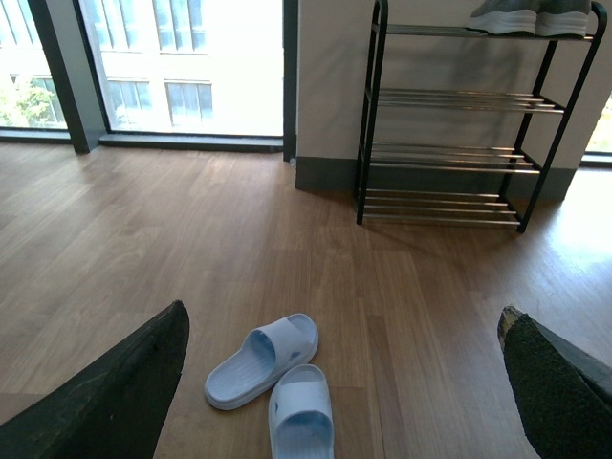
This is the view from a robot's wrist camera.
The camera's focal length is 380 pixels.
> Tracing a straight line with your finger from the grey knit sneaker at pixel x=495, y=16 toward the pale blue slide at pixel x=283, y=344, do you move right or left?
Left.
> Suppose the image is mirrored so that its top and bottom trade places. Is the shoe rack at pixel x=491, y=209 then on the left or right side?
Right.
> Suppose you stand behind the camera facing the same way. Which shoulder, left or right, is the shoe rack at pixel x=491, y=209 farther from?
Left.
> An instruction says 'move ___ from the pale blue slide to reach the grey knit sneaker' in the camera's view. Which word would make it wrong, left or right?
Left.
> Sweeping upward from the bottom border of the picture, would the pale blue slide be reached before the grey knit sneaker?
Yes.
